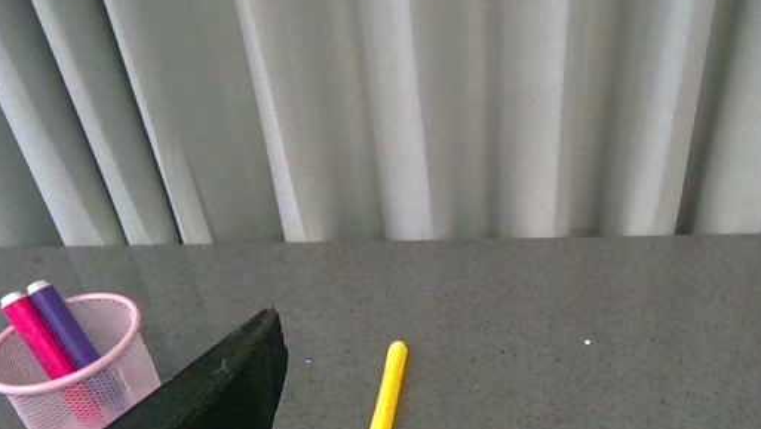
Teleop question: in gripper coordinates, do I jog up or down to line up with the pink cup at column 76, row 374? down
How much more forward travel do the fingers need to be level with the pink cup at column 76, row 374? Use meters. 0.167 m
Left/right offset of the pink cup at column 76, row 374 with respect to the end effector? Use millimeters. 238 mm to the left
